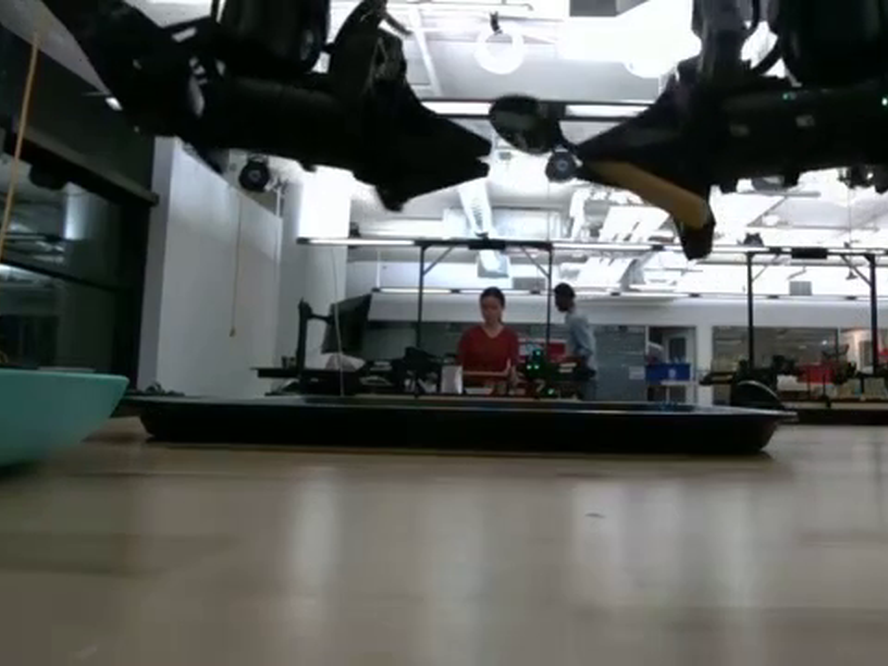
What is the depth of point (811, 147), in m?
0.385
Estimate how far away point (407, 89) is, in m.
0.426
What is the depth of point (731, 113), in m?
0.384
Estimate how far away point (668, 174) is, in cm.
41.1
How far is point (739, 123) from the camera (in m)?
0.382
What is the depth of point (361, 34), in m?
0.376
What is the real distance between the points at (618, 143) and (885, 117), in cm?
16.5
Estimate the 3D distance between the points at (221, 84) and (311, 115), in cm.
7.1
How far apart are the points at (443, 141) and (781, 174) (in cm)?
23.5
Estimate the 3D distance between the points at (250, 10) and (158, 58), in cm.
7.8
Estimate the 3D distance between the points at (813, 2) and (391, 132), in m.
0.291
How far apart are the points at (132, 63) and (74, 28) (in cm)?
4.8
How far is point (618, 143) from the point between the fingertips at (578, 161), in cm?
3.2
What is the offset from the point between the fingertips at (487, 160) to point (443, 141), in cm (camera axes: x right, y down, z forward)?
-3.0, -0.5, -3.1
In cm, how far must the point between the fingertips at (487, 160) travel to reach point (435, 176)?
4.7
